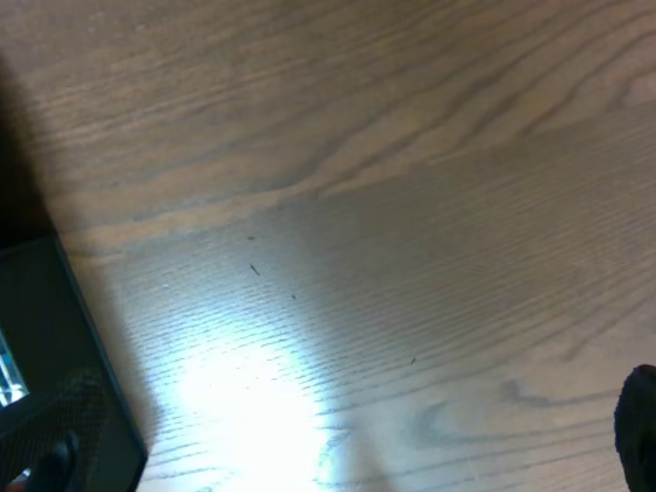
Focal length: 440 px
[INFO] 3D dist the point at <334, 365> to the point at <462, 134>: 19.1 cm.
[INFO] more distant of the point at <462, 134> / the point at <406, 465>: The point at <406, 465>.
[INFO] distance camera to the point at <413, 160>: 31.1 cm.
